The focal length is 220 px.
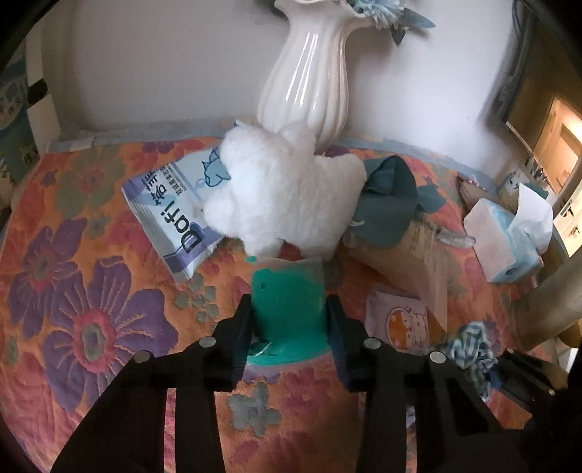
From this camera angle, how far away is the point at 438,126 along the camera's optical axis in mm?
321

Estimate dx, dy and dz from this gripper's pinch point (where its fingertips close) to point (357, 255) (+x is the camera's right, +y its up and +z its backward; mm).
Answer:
(47, 27, -14)

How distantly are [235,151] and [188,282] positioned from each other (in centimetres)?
8.3

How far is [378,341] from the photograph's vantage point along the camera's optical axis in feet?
0.250

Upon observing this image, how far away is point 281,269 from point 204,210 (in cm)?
5.1

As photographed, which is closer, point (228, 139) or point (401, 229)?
point (228, 139)

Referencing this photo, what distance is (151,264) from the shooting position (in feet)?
0.420

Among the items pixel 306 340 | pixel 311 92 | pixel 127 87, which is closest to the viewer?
pixel 306 340

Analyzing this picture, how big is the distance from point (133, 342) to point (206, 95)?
0.297 metres

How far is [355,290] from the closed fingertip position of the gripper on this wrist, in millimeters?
49

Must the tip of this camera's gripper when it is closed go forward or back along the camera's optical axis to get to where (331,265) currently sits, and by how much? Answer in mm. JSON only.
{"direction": "forward", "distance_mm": 24}

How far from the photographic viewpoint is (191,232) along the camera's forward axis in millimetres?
121

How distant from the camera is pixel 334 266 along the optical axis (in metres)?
0.154

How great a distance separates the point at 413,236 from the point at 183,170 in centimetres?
15.8

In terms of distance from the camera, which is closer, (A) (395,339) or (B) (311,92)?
(A) (395,339)

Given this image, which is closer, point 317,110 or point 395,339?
point 395,339

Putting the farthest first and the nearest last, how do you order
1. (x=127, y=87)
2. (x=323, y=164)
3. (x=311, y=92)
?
(x=127, y=87), (x=311, y=92), (x=323, y=164)

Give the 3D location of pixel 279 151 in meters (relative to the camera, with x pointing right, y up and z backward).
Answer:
(-0.004, 0.045, -0.104)

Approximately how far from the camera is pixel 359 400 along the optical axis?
0.101 meters

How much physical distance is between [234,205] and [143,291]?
8.0cm

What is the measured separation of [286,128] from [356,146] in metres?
0.195

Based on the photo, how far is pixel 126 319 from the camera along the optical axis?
10.3 centimetres

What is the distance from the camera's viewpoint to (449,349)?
106mm

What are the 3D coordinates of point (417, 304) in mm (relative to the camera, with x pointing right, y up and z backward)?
(84, -40, -124)

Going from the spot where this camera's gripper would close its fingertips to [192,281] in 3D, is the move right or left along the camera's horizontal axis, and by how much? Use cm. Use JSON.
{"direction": "left", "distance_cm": 6.0}

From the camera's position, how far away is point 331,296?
112 millimetres

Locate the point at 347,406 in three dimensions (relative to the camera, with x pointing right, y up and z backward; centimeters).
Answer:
(3.3, -9.2, -9.8)
